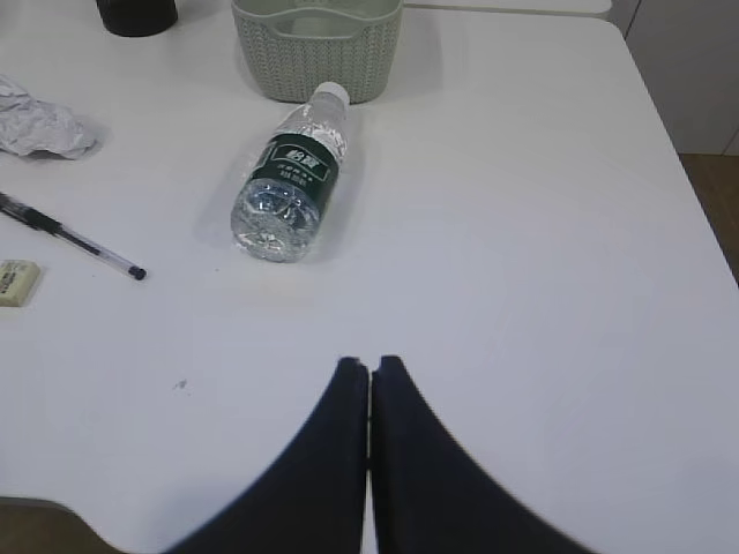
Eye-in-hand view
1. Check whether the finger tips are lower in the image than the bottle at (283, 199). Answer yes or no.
yes
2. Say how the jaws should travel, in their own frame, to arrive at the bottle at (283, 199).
left 5.3 cm, down 5.4 cm, forward 27.8 cm
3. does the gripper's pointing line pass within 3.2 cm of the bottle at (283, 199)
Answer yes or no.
no
